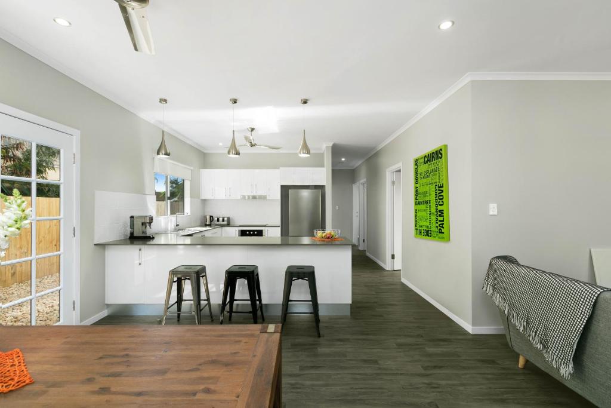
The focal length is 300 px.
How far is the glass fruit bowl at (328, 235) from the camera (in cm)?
370.5
